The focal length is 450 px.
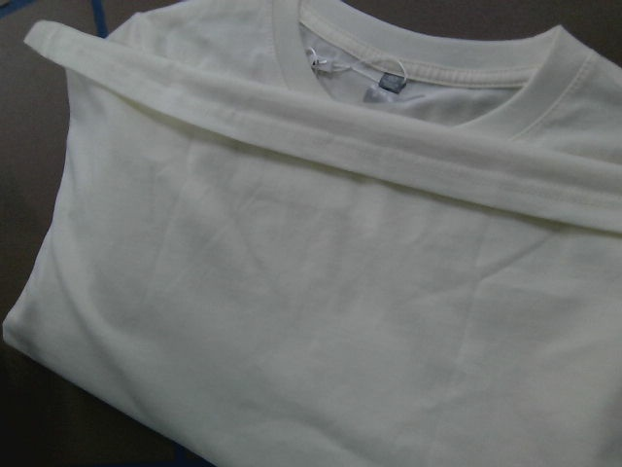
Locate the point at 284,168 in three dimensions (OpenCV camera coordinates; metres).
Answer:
(-0.019, -0.042, 0.302)

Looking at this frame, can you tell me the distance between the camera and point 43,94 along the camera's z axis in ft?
1.205

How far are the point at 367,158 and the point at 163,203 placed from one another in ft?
0.502

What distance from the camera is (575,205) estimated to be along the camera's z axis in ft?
0.807

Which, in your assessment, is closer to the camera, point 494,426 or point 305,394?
point 494,426

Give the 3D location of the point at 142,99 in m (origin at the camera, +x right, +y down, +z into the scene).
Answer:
(-0.124, -0.096, 0.328)

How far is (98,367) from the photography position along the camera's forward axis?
0.310m

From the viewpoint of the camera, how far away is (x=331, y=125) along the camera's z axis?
0.925ft

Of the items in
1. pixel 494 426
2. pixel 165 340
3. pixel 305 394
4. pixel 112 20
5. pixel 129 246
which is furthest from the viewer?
pixel 112 20

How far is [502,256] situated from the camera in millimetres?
259

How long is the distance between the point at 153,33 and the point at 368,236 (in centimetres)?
22.1

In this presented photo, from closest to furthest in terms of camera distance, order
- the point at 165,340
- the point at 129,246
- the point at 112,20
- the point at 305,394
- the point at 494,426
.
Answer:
1. the point at 494,426
2. the point at 305,394
3. the point at 165,340
4. the point at 129,246
5. the point at 112,20

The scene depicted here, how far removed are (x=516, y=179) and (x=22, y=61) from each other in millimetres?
391

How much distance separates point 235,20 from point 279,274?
18.0 centimetres

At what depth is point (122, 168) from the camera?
0.342m

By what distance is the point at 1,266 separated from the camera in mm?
388

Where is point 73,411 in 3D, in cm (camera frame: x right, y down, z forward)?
(-18.1, 13.6, 34.0)

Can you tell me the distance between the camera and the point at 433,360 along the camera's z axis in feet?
0.846

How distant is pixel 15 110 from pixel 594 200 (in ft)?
1.423

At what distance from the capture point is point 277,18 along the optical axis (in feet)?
1.000

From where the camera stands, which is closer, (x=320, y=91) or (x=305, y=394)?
(x=305, y=394)

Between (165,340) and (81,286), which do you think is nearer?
(165,340)

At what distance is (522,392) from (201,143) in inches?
10.17
